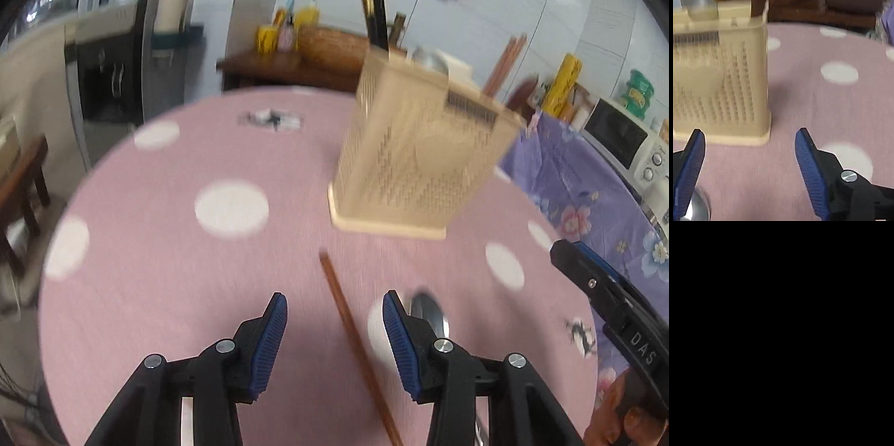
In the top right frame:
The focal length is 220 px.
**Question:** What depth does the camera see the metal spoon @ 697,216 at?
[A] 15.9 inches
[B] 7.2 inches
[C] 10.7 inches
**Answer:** [B] 7.2 inches

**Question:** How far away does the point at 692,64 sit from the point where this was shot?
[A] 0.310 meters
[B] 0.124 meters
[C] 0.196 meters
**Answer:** [C] 0.196 meters

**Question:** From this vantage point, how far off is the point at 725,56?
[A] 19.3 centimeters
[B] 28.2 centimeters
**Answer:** [A] 19.3 centimeters

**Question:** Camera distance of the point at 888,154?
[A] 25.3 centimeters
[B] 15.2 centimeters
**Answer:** [A] 25.3 centimeters

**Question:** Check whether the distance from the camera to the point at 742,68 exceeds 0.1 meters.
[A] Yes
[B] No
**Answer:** [A] Yes

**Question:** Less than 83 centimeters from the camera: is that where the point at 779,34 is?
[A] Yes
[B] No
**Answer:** [A] Yes

